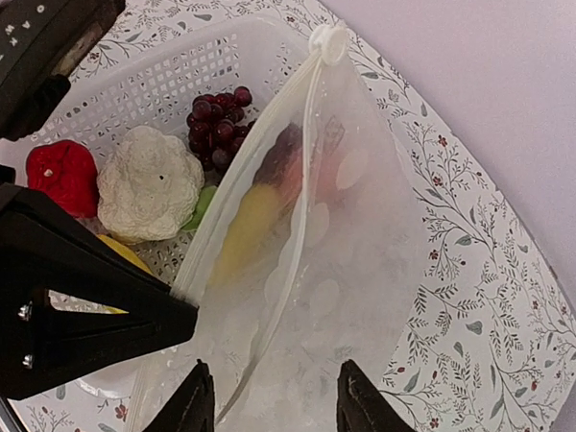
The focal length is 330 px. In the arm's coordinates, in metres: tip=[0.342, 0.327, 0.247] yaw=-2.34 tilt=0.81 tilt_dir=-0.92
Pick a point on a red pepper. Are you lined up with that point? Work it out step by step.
Red pepper: at (62, 175)
Where the gripper would land if it went straight down: (237, 342)
Offset right in the picture ≈ -0.165 m
Offset up in the picture ≈ 0.136 m
Picture right, in the arm's axes = (cos(yaw), sin(yaw)) = (cos(-2.34), sin(-2.34)) = (-0.696, -0.718)
Picture up, in the arm's axes = (-sin(yaw), cos(yaw)) = (0.718, -0.696)
Move = offset right × picture right + offset up × picture up = -0.165 × (-0.696, -0.718) + 0.136 × (0.718, -0.696) = (0.212, 0.024) m
Target = tip + move = (0.342, 0.327) + (0.212, 0.024) = (0.554, 0.351) m
Length of the move = √(0.212² + 0.024²) = 0.213 m
Lined up (within 0.02 m)? 0.213 ≥ 0.02, so no
